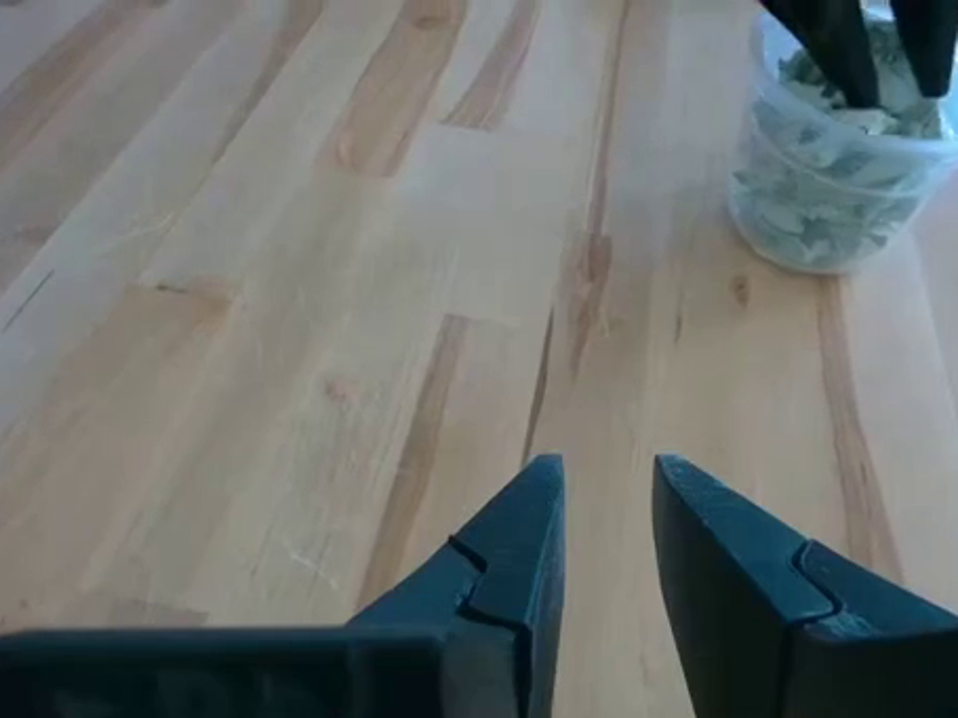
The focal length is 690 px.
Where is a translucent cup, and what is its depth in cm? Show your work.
Pixel: (830, 186)
Edge pixels: (743, 135), (955, 170)
Span in pixels = √((955 - 743)² + (170 - 135)²) = 215 px
Real span ≈ 8.7 cm
Distance from the camera = focal length × real span / span in pixels = 690 × 8.7 / 215 = 27.9 cm
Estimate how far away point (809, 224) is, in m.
0.30
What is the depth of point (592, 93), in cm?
39.3
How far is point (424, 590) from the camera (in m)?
0.07
